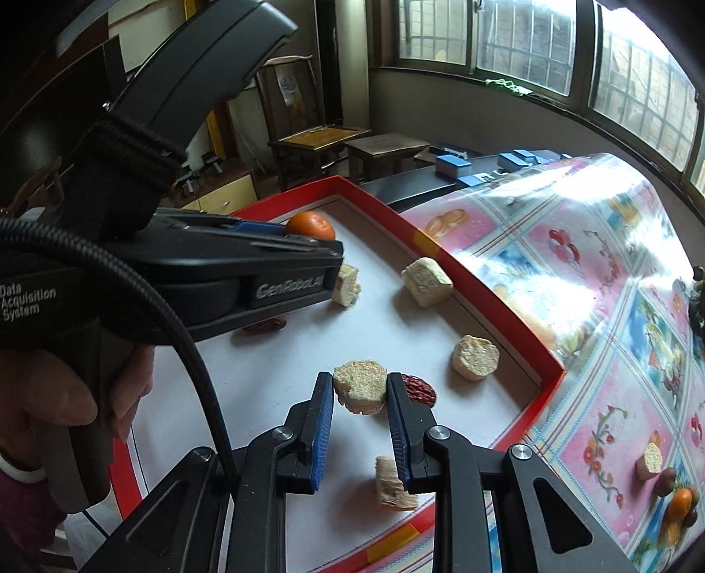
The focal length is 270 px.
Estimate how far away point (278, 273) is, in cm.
6.9
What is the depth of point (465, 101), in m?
1.015
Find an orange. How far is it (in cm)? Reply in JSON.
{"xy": [309, 223], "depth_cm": 16.1}
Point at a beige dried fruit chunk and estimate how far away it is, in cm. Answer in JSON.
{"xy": [392, 496], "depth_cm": 9.6}
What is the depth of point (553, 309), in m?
0.188
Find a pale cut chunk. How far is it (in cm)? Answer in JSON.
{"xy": [427, 281], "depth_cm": 16.8}
